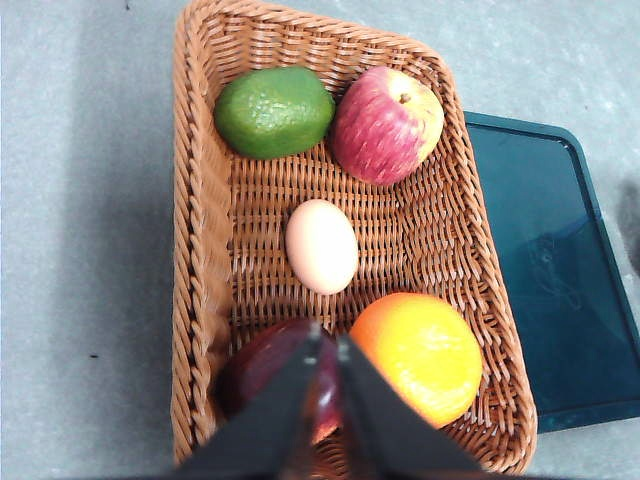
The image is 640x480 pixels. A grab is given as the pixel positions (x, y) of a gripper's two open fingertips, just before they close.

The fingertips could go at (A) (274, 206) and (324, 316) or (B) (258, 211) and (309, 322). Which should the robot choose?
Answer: A

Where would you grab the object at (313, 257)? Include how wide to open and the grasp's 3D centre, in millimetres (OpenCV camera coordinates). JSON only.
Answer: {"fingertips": [[253, 267], [363, 235]], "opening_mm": 82, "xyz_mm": [-13, 7, 295]}

